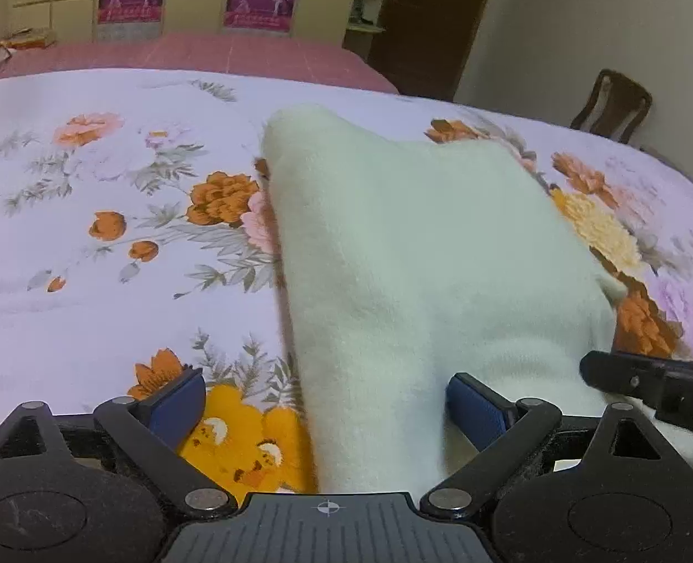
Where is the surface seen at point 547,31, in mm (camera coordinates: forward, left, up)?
(2197, -1368, 1673)

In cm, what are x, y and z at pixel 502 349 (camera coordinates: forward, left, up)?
(16.0, -6.3, -2.8)

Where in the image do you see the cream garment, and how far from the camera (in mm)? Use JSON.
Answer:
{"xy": [418, 251], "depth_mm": 173}

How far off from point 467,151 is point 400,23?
2.89 m

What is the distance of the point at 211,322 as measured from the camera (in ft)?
0.52

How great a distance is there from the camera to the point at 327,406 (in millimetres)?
131

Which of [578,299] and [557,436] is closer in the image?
[557,436]

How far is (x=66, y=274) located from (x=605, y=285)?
0.914 ft

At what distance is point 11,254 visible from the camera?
152mm

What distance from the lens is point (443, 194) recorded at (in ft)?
0.70

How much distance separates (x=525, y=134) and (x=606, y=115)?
6.453 feet

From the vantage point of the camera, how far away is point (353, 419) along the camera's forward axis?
125 mm

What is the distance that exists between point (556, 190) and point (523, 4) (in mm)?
2968

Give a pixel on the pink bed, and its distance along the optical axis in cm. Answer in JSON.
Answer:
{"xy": [229, 54], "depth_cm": 133.3}

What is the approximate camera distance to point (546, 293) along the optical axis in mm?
185

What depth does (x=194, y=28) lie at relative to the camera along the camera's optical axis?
189.7 cm

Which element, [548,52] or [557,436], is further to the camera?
[548,52]

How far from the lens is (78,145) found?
0.23m

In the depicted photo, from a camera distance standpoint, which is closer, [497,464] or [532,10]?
[497,464]

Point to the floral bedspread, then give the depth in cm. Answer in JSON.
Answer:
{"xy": [40, 251], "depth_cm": 15.9}
